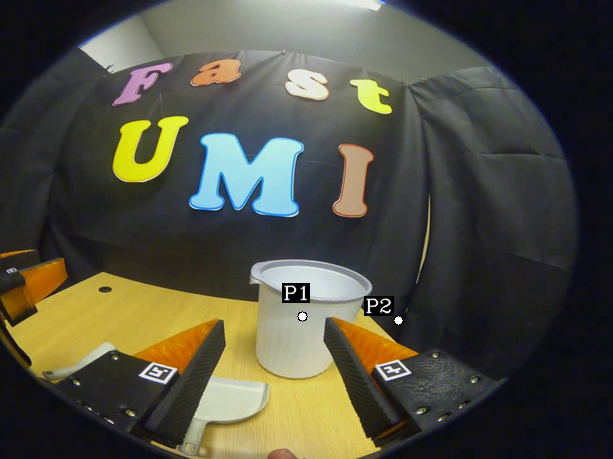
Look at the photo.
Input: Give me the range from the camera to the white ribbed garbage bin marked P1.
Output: 287 mm
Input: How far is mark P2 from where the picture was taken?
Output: 855 mm
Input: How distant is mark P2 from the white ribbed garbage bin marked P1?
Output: 821 mm
